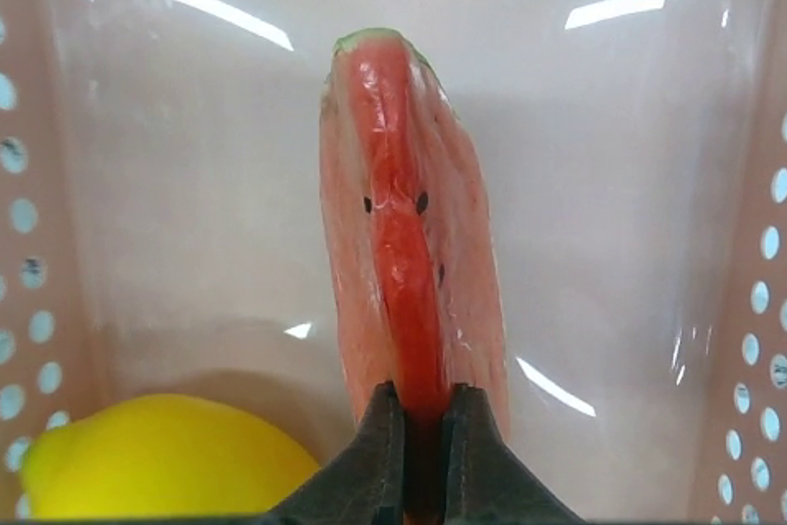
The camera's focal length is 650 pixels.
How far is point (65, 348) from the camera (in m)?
0.18
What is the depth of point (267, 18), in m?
0.17
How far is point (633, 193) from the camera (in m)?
0.18
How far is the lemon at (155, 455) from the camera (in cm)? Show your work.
Physical size: about 6.8 cm
Opposite edges: (23, 460), (304, 451)
Apparent size = sqrt((304 - 23)^2 + (460 - 451)^2) = 281 px
Distance = focal length * physical size / apparent size = 650 * 6.8 / 281 = 15.7 cm
